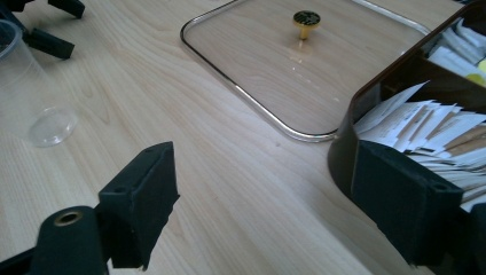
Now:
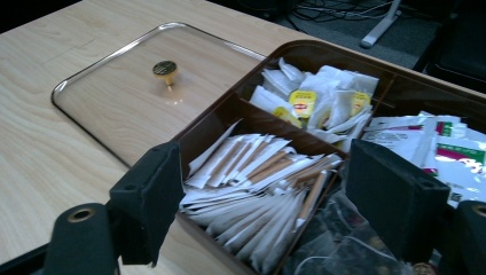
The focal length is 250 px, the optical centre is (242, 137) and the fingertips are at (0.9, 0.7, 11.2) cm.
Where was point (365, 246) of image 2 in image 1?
out of view
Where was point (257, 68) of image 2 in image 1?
[441, 26]
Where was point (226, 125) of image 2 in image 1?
[397, 87]
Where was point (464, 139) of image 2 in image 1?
out of view
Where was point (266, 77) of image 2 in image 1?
[448, 39]
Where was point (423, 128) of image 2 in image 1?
out of view
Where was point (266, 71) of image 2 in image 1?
[450, 32]
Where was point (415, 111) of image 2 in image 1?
out of view
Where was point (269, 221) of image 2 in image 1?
out of view
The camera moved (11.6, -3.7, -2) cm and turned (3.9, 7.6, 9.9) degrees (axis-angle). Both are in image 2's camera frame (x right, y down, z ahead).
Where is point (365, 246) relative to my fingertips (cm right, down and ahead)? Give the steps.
Same point in image 1: out of view, so can't triangulate
Depth by eye: about 16.7 cm
Right of the camera = (x - centre x) * depth / focal length = (365 - 242) * 16.7 / 250 = 8.2 cm
Down from the camera = (y - centre y) * depth / focal length = (246 - 137) * 16.7 / 250 = 7.3 cm
Offset = (right, down, depth) - fingertips = (8.2, 7.3, 16.7) - (0.9, 0.7, 11.2) = (7.3, 6.6, 5.5) cm
If I closed now, would that point be between the fingertips? no
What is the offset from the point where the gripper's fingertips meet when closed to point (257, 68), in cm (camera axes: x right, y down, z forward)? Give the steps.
Same point in image 1: (441, 26)
Lens distortion: small
Corrected for the turn = (441, 26) rotated by (-3.9, -7.6, -9.9) degrees = (370, 28)
Disparity in x = 370 - 257 = 113 px
Pixels from centre = 370 - 242 = 128 px
Depth = (focal length * move right - pixels from centre * move ahead) / disparity = (250 * 11.6 - 128 * (-2)) / 113 = (2900 - (-256)) / 113 = 3156 / 113 = 27.9 cm
Right of the camera = (x - centre x) * depth / focal length = (257 - 242) * 27.9 / 250 = 1.7 cm
Down from the camera = (y - centre y) * depth / focal length = (68 - 137) * 27.9 / 250 = -7.7 cm
Offset = (right, down, depth) - fingertips = (1.7, -7.7, 27.9) - (0.9, 0.7, 11.2) = (0.8, -8.4, 16.7) cm
If I closed now, would that point be between the fingertips? no
